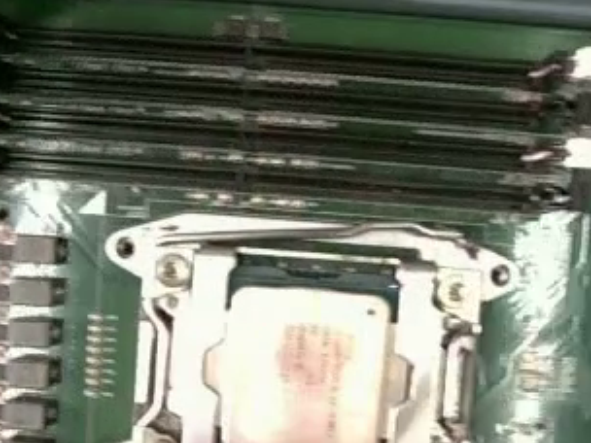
<question>I'm wondering how far the surface at [426, 412] is from the surface at [450, 375]. In m, please. Round it. Reply in plain English.</question>
<answer>The surface at [450, 375] and the surface at [426, 412] sit about 0.01 metres from each other.</answer>
<question>Give the depth of the surface at [265, 238] relative to the camera. In m, please. Round it. Reply in plain English.</question>
<answer>The surface at [265, 238] is at a depth of 0.19 metres.</answer>
<question>Let me know the depth of the surface at [234, 218]. In m, please. Round it. Reply in plain English.</question>
<answer>As far as I can tell, the surface at [234, 218] is 0.19 metres from the camera.</answer>
